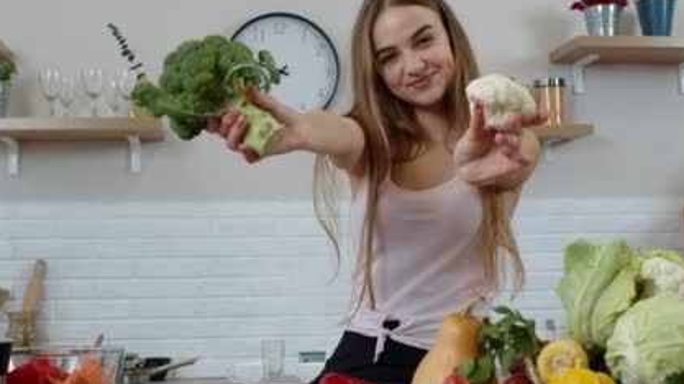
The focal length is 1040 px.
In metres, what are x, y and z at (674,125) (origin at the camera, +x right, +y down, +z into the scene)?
(1.27, -0.25, 3.96)

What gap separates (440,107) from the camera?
6.64 feet

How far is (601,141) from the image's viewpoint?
3920 mm

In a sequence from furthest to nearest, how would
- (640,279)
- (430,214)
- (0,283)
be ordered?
1. (0,283)
2. (430,214)
3. (640,279)

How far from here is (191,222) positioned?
3.77 m

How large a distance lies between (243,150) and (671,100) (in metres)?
2.79

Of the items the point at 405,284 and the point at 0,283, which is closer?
the point at 405,284

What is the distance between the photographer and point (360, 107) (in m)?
1.95

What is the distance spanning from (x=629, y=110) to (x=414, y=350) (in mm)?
2413

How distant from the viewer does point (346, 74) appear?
3.84m

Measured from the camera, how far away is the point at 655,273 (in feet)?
3.95

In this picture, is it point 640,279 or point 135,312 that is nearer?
point 640,279

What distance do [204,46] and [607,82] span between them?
2691 mm

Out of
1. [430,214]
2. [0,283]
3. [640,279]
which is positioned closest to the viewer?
[640,279]

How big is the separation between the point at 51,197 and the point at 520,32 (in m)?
1.84

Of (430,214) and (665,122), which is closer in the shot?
(430,214)

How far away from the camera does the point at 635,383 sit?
111 centimetres

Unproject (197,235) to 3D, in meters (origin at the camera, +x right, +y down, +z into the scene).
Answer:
(-0.52, 0.16, 3.76)

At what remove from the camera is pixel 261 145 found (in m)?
1.55

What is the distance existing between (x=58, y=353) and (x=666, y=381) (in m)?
0.78

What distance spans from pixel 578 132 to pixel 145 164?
61.1 inches

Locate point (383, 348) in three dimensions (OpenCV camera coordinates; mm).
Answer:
(71, 272, 1809)

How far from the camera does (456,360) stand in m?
1.22
